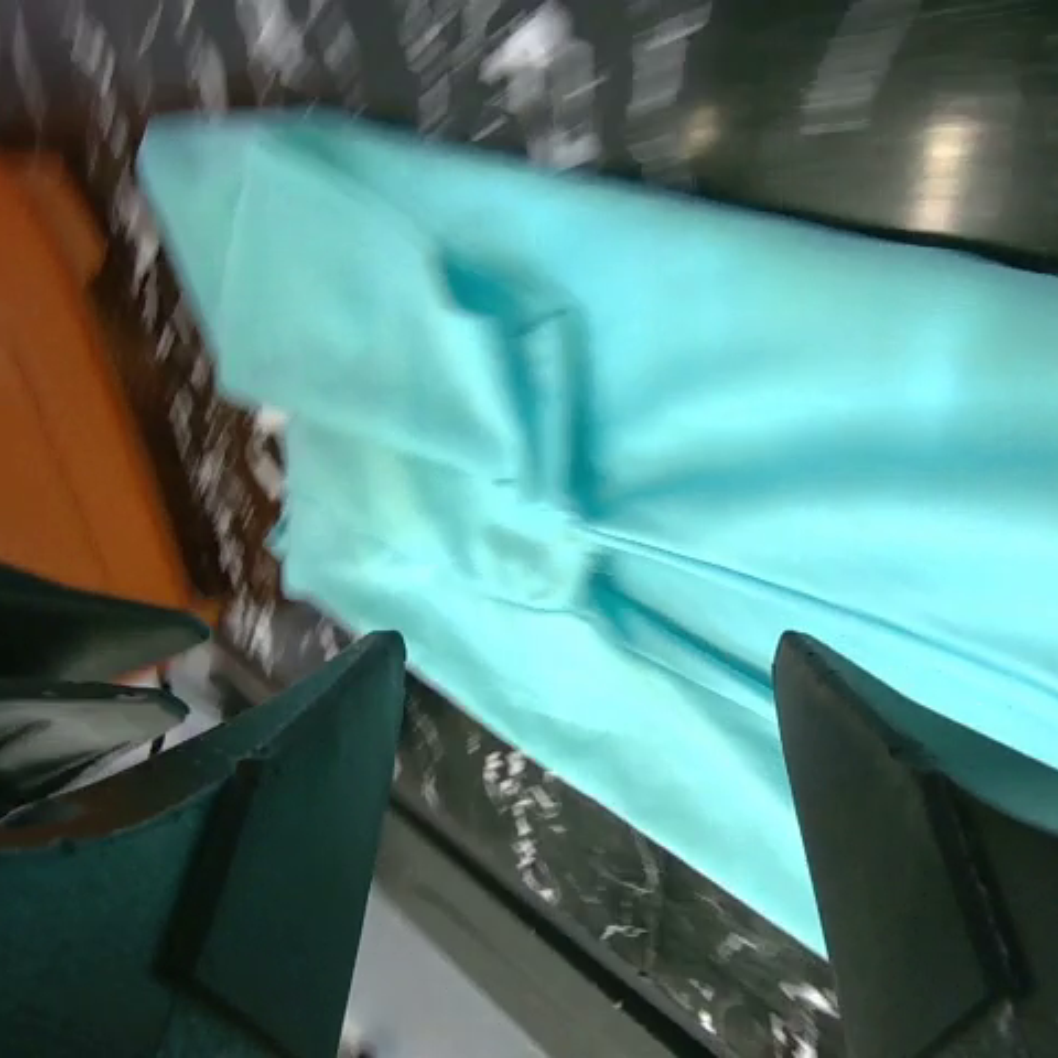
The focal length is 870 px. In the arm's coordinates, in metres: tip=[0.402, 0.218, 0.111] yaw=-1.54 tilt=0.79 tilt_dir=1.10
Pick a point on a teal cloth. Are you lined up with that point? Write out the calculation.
Teal cloth: pixel (620, 435)
Going straight down, the gripper lands at: (832, 482)
Offset right in the image ≈ -0.067 m
Offset up in the image ≈ -0.008 m (measured parallel to the ground, though from here the point appears above the landing spot)
Image right, in the arm's axes = (cos(yaw), sin(yaw)) = (cos(-1.54), sin(-1.54)) = (0.031, -1.000)
Image up, in the arm's axes = (-sin(yaw), cos(yaw)) = (1.000, 0.031)
Move = offset right * image right + offset up * image up = -0.067 * (0.031, -1.000) + (-0.008) * (1.000, 0.031) = (-0.010, 0.067) m
Target = tip + move = (0.402, 0.218) + (-0.010, 0.067) = (0.392, 0.285) m
Length of the move = sqrt((-0.010)^2 + 0.067^2) = 0.068 m
Lined up (within 0.02 m)? 0.068 >= 0.02, so no
